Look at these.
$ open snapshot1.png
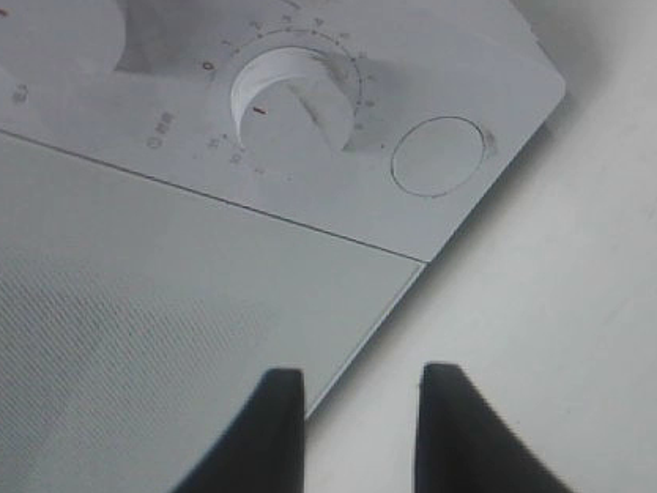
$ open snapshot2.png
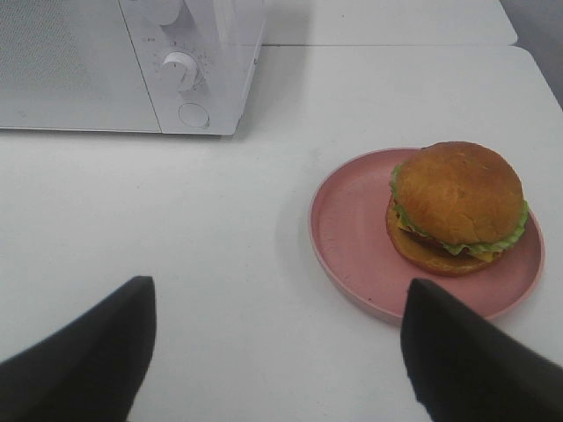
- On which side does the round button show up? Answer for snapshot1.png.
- right
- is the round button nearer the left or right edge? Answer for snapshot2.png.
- left
